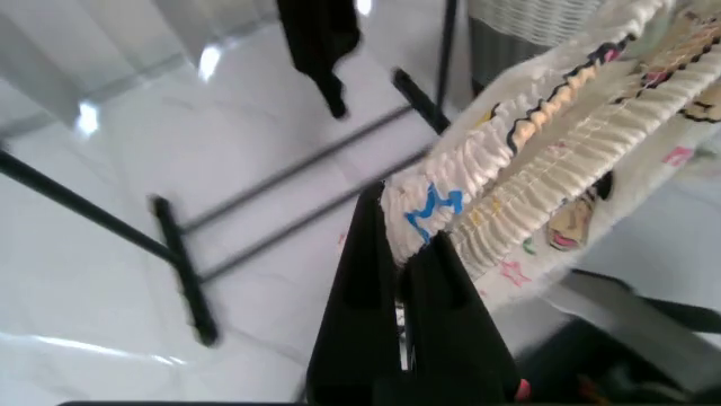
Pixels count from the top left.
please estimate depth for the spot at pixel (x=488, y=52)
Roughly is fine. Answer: about 709 millimeters
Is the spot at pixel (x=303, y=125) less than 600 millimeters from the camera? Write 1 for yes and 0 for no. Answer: 0
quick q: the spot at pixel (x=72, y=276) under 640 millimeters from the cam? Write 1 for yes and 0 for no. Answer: 0
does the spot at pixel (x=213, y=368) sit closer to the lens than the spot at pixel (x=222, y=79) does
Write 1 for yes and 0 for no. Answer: 1
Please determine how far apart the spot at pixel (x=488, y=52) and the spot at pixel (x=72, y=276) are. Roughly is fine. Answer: about 1048 millimeters
